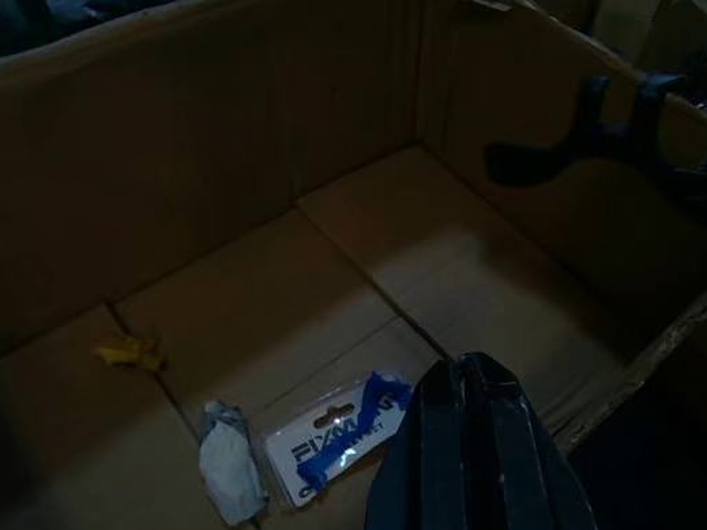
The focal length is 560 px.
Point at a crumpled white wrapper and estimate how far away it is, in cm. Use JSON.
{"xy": [229, 461], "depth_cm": 32.6}
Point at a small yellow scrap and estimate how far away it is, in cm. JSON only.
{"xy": [128, 350], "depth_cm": 35.1}
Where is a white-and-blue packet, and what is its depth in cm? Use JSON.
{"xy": [338, 435], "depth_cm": 34.8}
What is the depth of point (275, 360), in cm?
37.3
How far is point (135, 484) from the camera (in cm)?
32.2
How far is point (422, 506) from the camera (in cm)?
7.0
